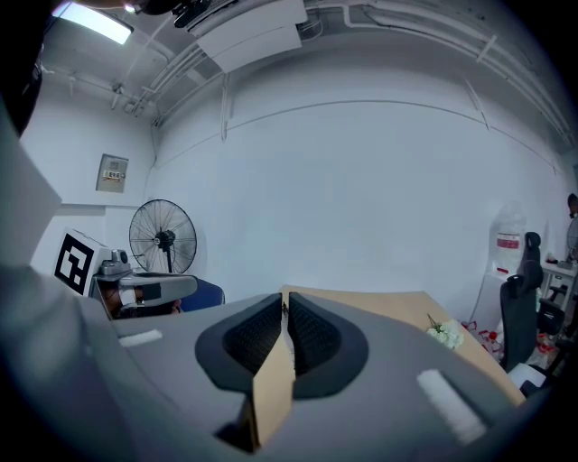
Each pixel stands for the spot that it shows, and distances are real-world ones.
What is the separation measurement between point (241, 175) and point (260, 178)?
0.201 m

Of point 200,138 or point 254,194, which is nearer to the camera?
point 254,194

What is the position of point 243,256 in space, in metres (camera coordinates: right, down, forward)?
(-0.360, 0.228, 1.106)

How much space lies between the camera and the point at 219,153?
3.961 feet

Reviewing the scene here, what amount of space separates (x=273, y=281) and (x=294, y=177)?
0.804 m

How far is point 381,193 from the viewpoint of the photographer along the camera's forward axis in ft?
2.471

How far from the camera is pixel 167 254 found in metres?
1.134

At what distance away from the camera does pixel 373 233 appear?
2.549 feet

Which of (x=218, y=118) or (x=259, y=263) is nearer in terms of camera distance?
(x=259, y=263)

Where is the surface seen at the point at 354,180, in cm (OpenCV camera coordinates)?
(44.4, -31.8, 81.1)

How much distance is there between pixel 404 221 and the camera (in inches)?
27.75

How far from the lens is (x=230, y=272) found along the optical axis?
1157 mm

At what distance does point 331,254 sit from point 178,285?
2.799ft

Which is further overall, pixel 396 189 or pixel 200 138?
pixel 200 138

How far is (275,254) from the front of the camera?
39.60 inches

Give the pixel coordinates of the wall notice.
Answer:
(113, 172)

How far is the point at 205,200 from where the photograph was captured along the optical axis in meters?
1.268

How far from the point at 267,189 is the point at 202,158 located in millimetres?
984
